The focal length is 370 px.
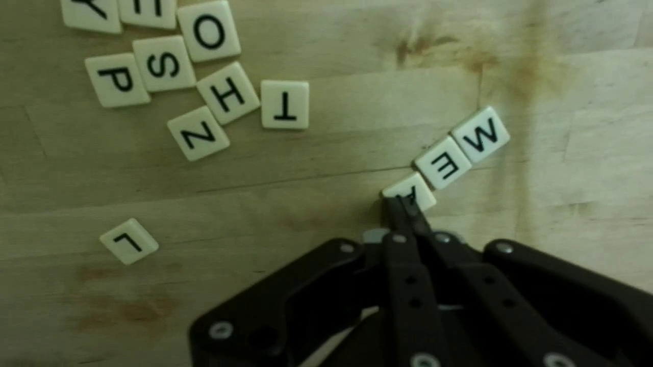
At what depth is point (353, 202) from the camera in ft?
0.57

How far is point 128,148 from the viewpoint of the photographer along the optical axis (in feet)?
0.51

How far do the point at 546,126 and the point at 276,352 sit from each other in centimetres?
14.5

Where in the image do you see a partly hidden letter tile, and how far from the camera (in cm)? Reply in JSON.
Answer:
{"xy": [413, 190], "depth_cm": 17.0}

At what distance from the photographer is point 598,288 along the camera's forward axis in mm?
100

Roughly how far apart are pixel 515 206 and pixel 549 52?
0.229 ft

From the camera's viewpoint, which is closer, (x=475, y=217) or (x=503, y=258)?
(x=503, y=258)

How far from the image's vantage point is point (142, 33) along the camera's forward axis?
0.14m

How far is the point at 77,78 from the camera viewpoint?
0.14 m

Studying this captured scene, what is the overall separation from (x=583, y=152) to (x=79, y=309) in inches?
10.04

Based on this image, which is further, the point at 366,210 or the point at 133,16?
the point at 366,210

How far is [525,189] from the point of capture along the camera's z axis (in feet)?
0.57

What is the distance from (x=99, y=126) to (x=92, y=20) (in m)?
0.04

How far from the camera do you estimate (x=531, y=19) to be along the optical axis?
0.468ft

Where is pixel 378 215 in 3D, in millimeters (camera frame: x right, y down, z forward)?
(23, 14, 177)

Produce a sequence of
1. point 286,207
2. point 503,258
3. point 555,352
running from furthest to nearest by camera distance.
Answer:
point 286,207 → point 503,258 → point 555,352

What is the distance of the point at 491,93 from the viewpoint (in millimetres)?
154

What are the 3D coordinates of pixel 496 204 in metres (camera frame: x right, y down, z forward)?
(0.079, 0.009, 0.178)
